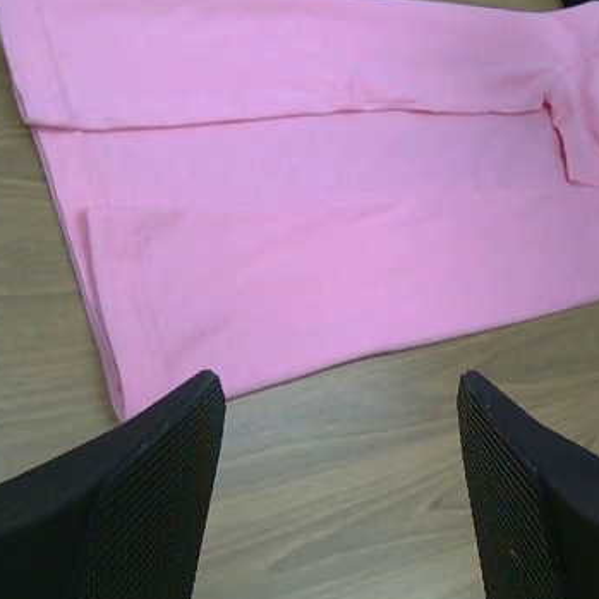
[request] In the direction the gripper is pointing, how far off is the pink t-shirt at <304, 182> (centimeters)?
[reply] 22.6 centimeters
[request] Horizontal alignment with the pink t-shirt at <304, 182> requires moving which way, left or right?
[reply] left
